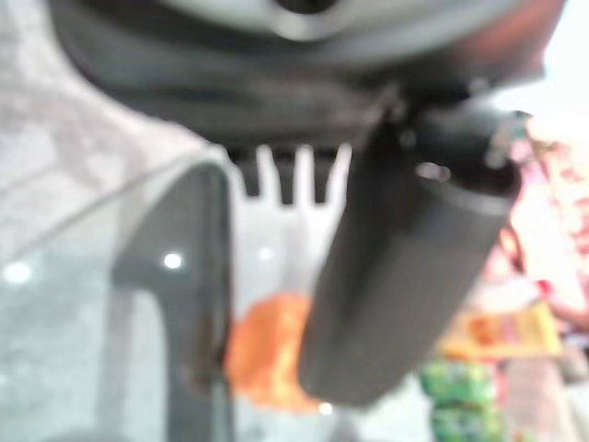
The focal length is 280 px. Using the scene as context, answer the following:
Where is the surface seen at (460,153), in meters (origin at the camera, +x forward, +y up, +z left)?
(0.052, 0.015, -0.029)

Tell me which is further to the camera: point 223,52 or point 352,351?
point 352,351

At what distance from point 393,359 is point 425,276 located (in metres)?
0.03

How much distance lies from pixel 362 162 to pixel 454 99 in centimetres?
2.1

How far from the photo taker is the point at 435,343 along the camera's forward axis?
2.82 inches

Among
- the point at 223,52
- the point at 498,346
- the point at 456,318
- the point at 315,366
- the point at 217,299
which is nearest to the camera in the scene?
the point at 223,52

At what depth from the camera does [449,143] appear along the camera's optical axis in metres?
0.05

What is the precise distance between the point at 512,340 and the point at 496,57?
1.494ft

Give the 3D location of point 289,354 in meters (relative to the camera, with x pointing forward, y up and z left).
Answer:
(0.195, -0.086, 0.013)

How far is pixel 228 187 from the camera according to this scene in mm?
291

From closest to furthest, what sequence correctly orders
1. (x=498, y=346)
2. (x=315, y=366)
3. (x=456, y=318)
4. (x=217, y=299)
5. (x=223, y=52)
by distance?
(x=223, y=52) → (x=456, y=318) → (x=315, y=366) → (x=217, y=299) → (x=498, y=346)

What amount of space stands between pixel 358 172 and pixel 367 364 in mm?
52

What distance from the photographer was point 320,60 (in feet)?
0.13

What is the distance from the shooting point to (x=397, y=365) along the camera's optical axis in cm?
7.6

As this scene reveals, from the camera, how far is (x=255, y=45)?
0.124ft

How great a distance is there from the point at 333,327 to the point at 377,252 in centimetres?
3.1

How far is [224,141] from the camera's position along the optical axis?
64 millimetres

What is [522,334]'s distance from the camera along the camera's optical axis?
37.3cm

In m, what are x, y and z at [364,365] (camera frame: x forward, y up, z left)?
(0.078, -0.037, -0.016)

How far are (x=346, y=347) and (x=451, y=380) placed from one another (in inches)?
16.69

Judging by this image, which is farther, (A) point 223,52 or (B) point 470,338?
(B) point 470,338

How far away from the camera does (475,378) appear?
38.8 centimetres

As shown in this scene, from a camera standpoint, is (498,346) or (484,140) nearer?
(484,140)
